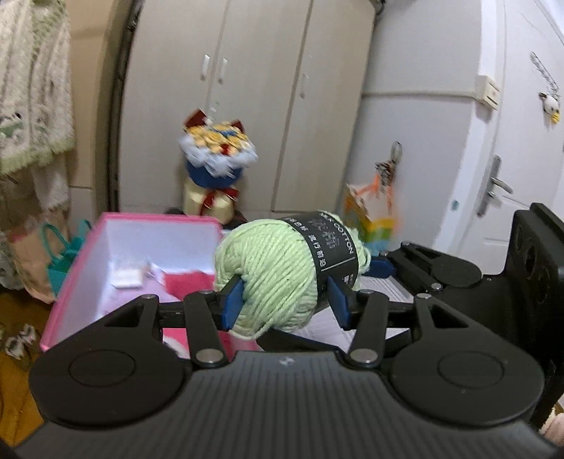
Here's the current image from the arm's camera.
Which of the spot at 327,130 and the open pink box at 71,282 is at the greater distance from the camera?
Of the spot at 327,130 and the open pink box at 71,282, the more remote from the camera is the spot at 327,130.
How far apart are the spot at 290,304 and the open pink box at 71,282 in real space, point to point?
Taking depth into account, the spot at 290,304 and the open pink box at 71,282 are 26.1 cm apart.
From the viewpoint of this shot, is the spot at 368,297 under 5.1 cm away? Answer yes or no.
no
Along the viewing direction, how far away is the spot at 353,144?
The spot at 353,144 appears at a camera distance of 128.3 cm.
